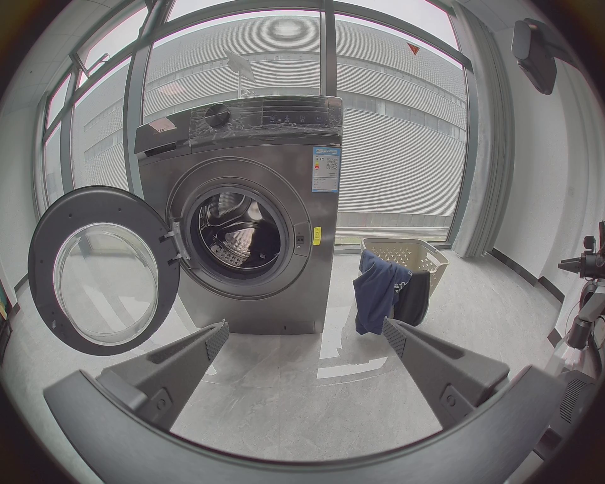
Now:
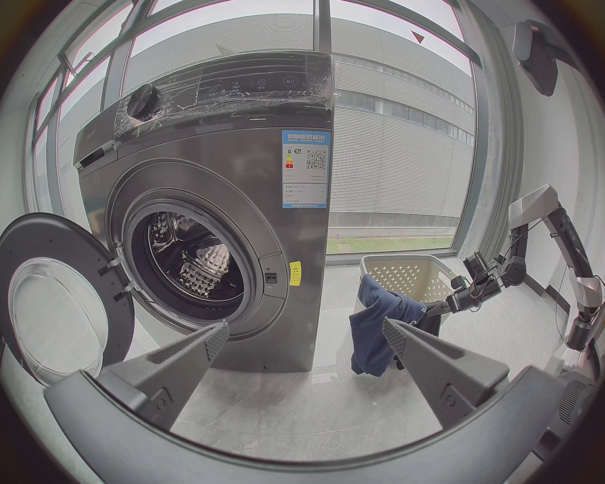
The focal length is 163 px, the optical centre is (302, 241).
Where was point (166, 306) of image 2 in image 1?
[210, 270]
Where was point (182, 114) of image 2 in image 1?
[251, 131]
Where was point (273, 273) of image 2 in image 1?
[302, 236]
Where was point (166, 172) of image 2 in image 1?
[234, 166]
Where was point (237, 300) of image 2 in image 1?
[267, 266]
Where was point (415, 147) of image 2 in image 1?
[409, 150]
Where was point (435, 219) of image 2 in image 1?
[429, 213]
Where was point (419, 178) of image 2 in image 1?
[414, 177]
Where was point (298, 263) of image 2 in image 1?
[319, 228]
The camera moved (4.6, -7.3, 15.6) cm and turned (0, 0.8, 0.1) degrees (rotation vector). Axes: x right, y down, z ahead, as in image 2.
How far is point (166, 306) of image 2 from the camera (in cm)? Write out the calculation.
Match in image 1: (210, 270)
Lens distortion: too large to triangulate
Depth ≈ 33.4 cm
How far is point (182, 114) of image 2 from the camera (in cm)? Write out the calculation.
Match in image 1: (251, 131)
Lens distortion: too large to triangulate
Depth ≈ 15.8 cm
